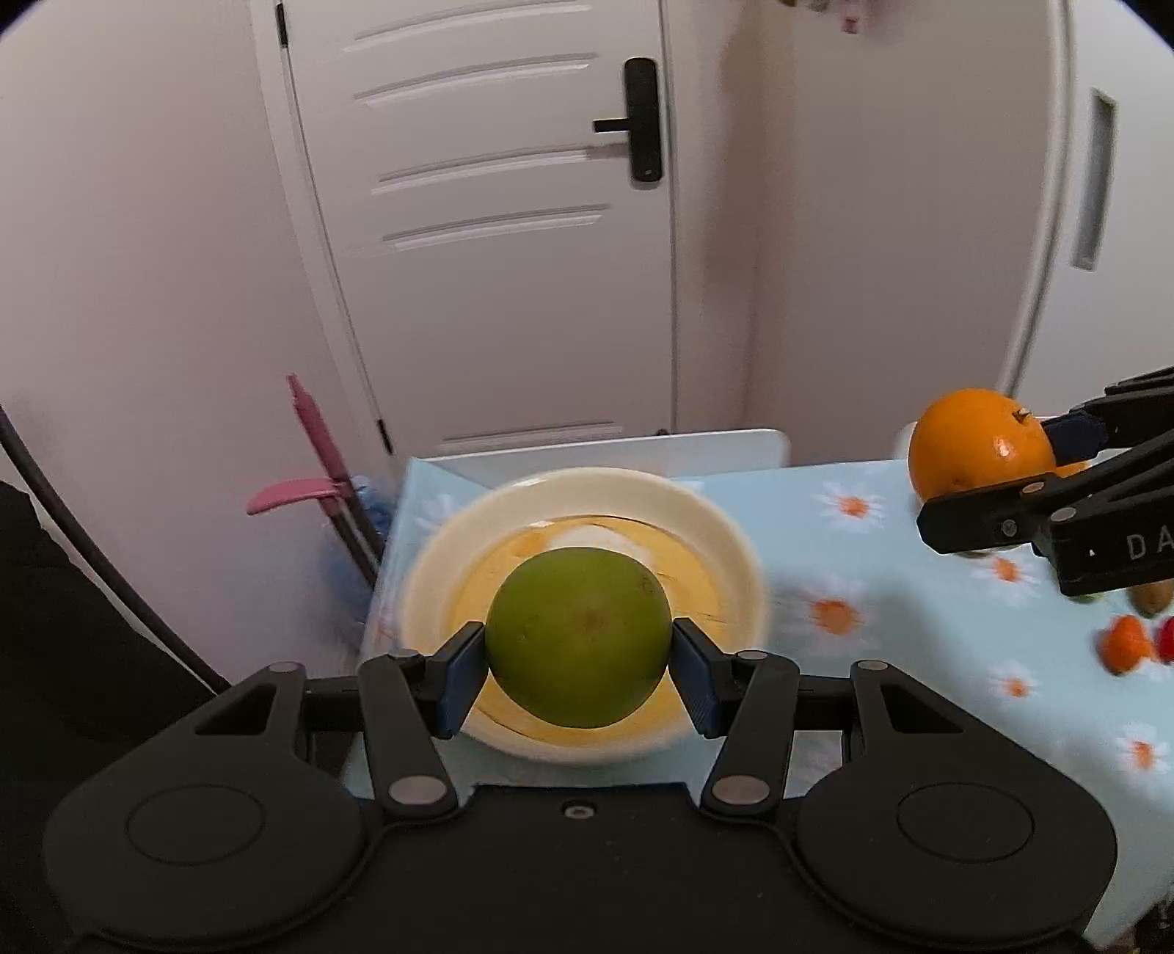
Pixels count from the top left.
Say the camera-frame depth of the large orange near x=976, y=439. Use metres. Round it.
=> Close to 0.14 metres.
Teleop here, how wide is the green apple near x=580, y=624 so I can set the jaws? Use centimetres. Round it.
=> Probably around 5 centimetres.
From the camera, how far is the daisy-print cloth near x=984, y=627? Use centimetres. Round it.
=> About 28 centimetres.
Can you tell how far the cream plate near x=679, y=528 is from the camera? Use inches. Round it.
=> Its depth is about 14 inches.
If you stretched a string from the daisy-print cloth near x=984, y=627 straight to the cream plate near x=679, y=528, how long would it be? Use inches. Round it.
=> I get 9 inches.
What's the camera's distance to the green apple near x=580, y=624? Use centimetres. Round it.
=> Roughly 13 centimetres from the viewpoint.
